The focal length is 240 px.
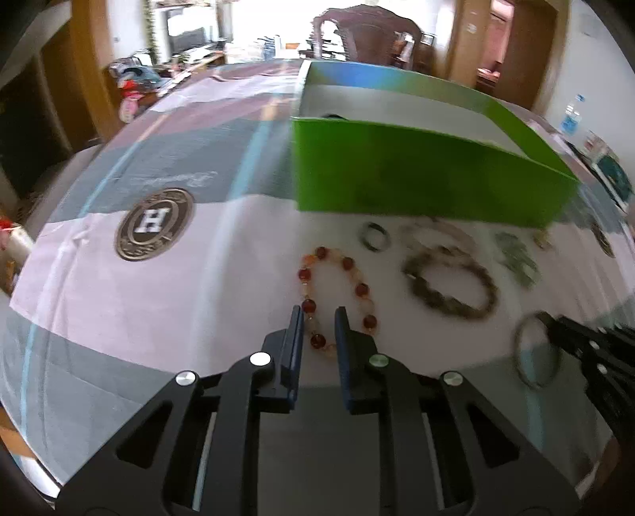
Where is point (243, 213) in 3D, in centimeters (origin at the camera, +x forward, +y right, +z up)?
(17.5, -5.5, 2.9)

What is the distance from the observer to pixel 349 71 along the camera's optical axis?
0.243 meters

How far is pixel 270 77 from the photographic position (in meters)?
0.416

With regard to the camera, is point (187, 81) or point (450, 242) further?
point (187, 81)

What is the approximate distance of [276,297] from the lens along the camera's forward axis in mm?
138

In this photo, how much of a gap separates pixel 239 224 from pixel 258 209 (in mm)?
19

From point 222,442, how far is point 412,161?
160 mm

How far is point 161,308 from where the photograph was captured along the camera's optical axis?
129 millimetres

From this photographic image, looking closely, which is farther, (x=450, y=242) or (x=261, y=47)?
(x=261, y=47)

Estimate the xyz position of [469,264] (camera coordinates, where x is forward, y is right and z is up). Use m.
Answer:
(0.156, 0.112, -0.009)

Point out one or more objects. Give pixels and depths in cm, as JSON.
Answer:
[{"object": "open green box", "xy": [417, 174], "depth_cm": 14.5}, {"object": "patterned tablecloth", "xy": [159, 301], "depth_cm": 13.1}]

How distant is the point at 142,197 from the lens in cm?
18.9

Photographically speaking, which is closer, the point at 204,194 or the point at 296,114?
the point at 296,114

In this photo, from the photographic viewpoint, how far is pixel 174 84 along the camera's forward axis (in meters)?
2.114

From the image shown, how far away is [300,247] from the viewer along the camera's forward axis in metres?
0.159

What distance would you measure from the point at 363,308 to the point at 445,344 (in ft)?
0.181

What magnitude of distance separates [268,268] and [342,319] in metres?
0.062

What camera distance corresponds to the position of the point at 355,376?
0.072 metres
